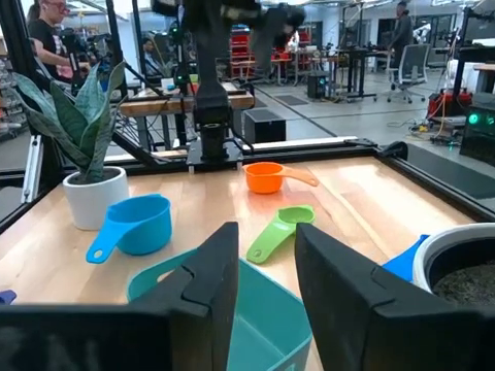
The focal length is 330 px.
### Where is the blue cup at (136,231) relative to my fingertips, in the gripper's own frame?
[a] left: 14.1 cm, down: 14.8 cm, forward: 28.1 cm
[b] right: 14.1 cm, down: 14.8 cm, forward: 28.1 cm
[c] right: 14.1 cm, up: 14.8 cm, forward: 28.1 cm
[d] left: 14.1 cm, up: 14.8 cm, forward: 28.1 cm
[a] left: 14.1 cm, down: 14.8 cm, forward: 28.1 cm

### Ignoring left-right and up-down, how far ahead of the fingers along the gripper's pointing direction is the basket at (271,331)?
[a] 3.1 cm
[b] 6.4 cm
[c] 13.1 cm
[c] 13.1 cm

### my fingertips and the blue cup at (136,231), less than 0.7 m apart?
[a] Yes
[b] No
[a] Yes

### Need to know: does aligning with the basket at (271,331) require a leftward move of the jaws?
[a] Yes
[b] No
[b] No

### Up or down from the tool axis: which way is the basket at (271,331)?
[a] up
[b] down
[b] down

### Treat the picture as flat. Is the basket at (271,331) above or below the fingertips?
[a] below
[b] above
[a] below

